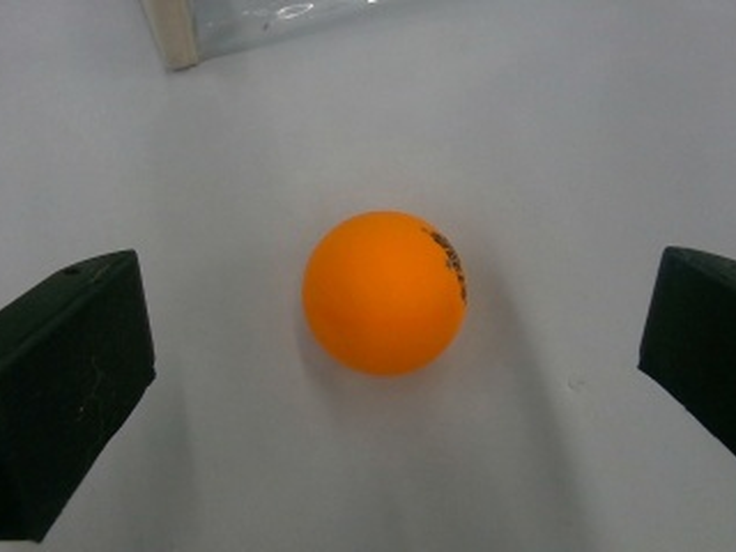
> Ignore everything else; how wide is the orange ball? Use meters. Number only.
0.038
